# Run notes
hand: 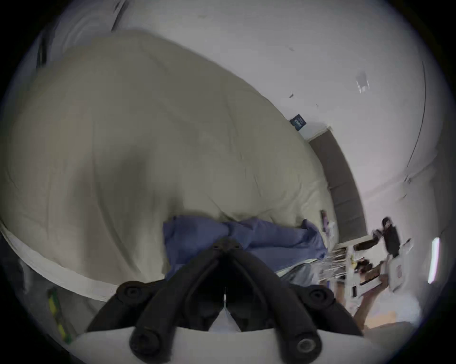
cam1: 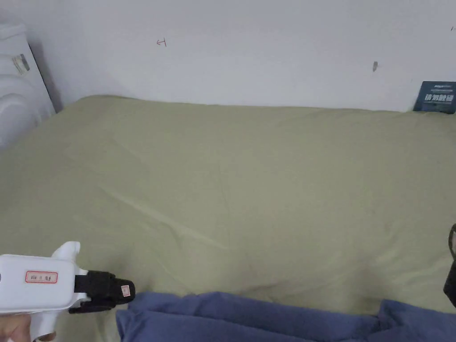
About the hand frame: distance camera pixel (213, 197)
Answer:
Roughly 24.2cm.
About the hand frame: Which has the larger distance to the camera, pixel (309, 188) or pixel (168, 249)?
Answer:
Pixel (309, 188), I'd say.
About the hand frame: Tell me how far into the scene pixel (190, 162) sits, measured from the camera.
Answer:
Roughly 23.2cm from the viewpoint.
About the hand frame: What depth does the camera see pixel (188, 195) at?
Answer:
That's 21.0cm.
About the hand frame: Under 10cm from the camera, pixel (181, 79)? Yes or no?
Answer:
No
